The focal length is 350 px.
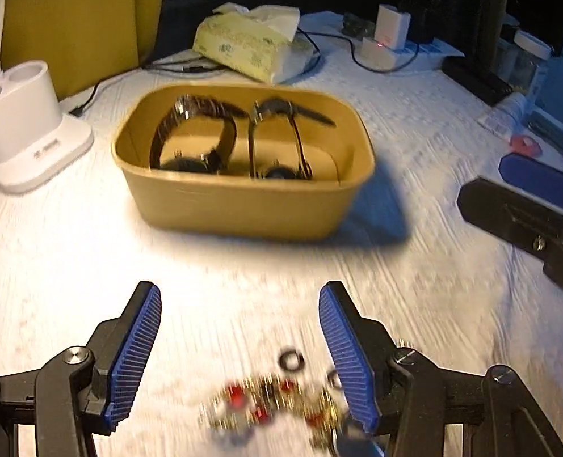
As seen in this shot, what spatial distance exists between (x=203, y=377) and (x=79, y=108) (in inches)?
11.49

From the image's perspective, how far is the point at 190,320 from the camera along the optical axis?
7.29 inches

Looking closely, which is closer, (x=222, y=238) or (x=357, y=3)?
(x=222, y=238)

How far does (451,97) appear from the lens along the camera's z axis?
0.411 metres

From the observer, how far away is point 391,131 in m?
0.336

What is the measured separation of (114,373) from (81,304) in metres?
0.134

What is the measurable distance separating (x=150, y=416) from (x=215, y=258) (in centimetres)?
10.5

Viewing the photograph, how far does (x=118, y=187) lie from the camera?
244mm

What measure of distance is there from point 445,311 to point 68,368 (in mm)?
211

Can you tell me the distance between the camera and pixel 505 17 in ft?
3.526

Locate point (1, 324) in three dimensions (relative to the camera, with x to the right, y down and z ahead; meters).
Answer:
(-0.164, 0.063, 0.155)

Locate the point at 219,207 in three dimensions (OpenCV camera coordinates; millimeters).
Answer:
(-35, -12, 199)

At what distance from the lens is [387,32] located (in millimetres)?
423

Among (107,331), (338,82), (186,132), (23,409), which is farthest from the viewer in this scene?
(338,82)

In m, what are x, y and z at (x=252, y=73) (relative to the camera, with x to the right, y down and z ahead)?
(-0.029, -0.168, 0.352)

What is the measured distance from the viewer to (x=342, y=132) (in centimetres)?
26.1

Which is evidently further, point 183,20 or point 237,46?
point 183,20

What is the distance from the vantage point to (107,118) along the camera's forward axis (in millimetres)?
305

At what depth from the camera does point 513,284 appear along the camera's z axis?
0.733 ft

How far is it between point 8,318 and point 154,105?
0.189m

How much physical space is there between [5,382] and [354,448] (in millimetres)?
149

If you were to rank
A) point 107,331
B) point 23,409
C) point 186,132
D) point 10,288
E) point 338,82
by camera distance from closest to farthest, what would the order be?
1. point 23,409
2. point 107,331
3. point 10,288
4. point 186,132
5. point 338,82

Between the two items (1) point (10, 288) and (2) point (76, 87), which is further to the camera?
(2) point (76, 87)
